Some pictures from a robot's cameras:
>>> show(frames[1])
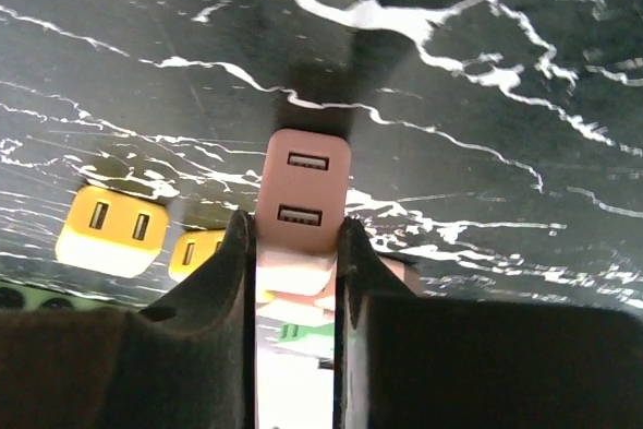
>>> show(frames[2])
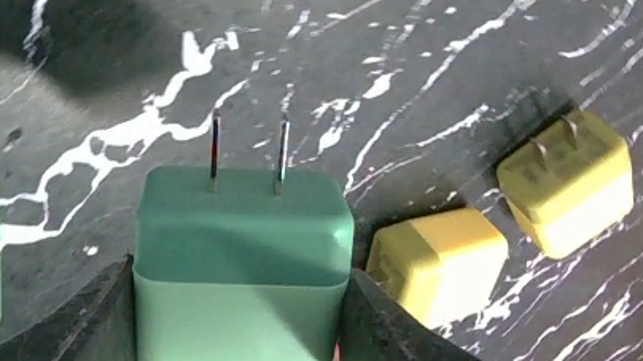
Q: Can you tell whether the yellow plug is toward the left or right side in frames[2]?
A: Right
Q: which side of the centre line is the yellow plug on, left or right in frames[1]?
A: Left
